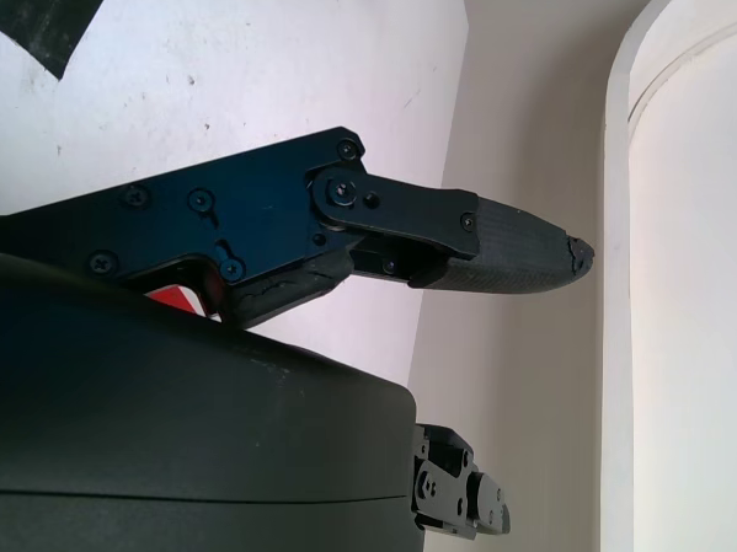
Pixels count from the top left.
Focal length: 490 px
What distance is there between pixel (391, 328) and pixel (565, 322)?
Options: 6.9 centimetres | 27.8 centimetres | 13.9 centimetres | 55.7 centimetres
27.8 centimetres
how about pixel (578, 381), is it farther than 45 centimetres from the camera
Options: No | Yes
Yes
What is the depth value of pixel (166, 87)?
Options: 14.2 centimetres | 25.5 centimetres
25.5 centimetres
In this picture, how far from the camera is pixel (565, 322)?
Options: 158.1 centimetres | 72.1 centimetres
72.1 centimetres
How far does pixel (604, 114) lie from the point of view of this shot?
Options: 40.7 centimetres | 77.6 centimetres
77.6 centimetres
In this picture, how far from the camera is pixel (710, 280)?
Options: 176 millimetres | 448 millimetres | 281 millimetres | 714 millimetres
714 millimetres
